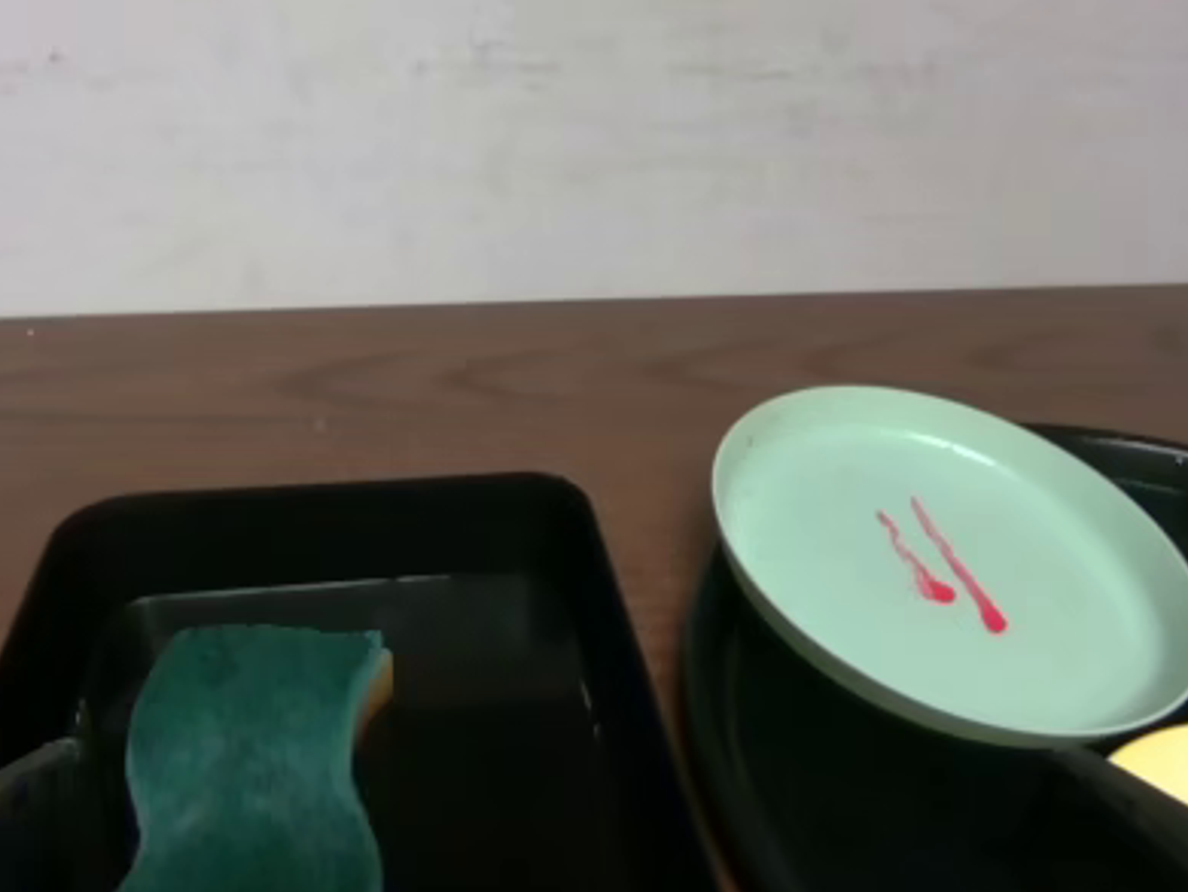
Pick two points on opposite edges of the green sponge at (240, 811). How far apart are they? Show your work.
True span ≈ 6.3 cm
Endpoints: (135, 806), (366, 819)
Span in the image = √((366 - 135)² + (819 - 806)²) = 231 px
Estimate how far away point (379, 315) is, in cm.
59.7
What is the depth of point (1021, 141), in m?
0.63
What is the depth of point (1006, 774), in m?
0.31
